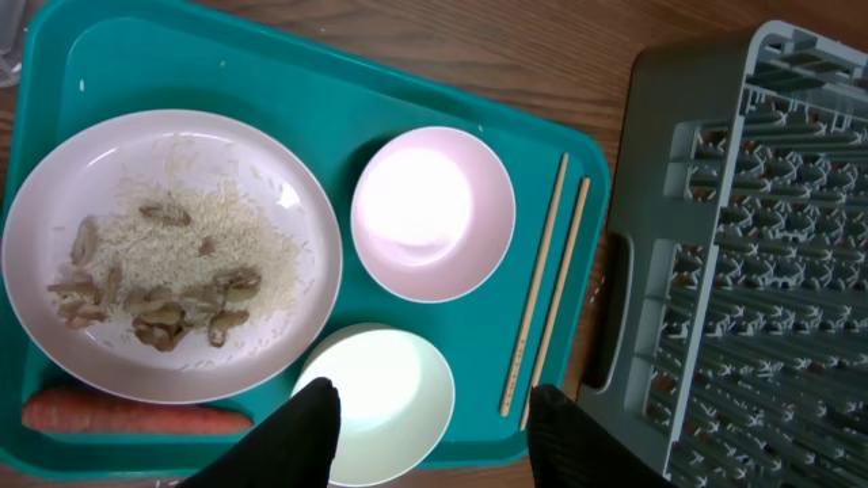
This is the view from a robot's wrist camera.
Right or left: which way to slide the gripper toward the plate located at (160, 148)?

Left

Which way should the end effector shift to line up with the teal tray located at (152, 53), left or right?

Left

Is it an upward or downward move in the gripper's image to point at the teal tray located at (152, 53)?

Up

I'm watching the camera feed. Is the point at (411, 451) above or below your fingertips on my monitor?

Below

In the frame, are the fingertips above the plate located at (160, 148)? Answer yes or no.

No

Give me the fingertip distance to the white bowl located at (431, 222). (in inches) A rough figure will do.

10 inches

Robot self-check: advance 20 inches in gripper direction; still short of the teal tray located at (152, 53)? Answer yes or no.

No

